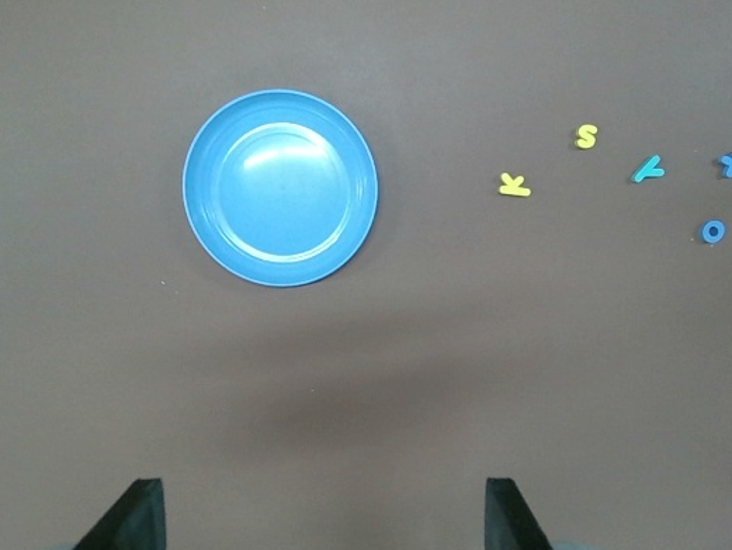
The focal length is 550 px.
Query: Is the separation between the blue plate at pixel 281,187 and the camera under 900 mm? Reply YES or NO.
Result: YES.
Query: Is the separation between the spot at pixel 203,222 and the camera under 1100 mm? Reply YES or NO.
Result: YES.
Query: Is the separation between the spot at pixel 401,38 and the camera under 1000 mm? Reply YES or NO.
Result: YES.
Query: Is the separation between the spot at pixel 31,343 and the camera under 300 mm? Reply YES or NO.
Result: NO.
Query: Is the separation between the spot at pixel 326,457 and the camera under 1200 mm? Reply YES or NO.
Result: YES.
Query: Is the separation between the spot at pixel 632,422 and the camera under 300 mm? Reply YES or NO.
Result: NO.
